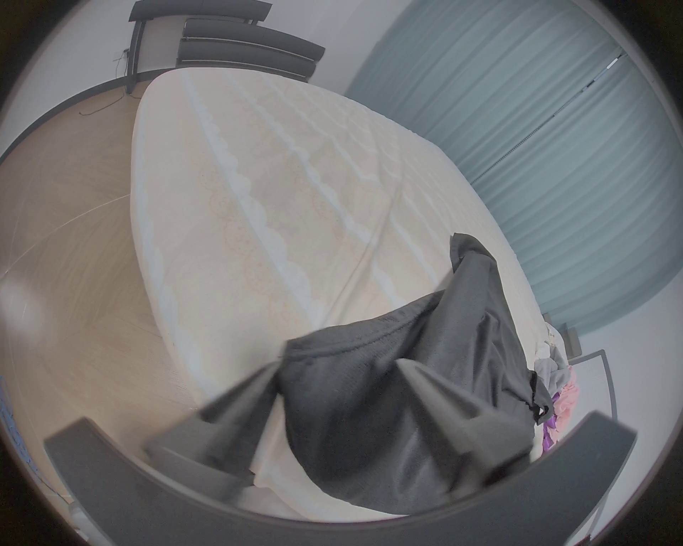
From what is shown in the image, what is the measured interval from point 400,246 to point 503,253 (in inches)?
27.26

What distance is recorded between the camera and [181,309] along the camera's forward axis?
0.080 metres

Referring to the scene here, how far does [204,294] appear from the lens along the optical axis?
0.087 m

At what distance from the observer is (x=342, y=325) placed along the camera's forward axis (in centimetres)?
11.8

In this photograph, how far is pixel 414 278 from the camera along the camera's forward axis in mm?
180

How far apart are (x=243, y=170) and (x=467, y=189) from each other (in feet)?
3.229

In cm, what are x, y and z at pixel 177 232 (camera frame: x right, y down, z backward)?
(-10.2, -2.5, -9.0)

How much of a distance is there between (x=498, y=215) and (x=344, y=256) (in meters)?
1.631

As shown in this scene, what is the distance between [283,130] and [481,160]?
1.592 metres

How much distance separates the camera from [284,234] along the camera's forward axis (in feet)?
0.413

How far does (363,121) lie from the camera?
35.5 cm

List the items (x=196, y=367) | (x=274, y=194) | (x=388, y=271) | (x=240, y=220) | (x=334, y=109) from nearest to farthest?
1. (x=196, y=367)
2. (x=240, y=220)
3. (x=274, y=194)
4. (x=388, y=271)
5. (x=334, y=109)

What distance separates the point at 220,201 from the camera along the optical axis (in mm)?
110

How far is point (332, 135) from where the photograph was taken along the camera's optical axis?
0.232m

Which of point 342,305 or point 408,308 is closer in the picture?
point 342,305

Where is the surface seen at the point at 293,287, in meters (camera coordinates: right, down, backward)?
(-0.030, 0.009, -0.114)

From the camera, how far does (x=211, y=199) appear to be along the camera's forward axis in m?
0.107

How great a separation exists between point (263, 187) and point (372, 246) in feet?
0.344

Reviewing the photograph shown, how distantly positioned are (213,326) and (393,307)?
0.423 ft

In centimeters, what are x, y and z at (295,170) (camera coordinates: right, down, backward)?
(-4.3, -9.7, -15.9)

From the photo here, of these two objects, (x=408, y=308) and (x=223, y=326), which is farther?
(x=408, y=308)

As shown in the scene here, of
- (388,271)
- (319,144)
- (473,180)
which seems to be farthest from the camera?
(473,180)

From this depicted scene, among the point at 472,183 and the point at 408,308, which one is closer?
the point at 408,308
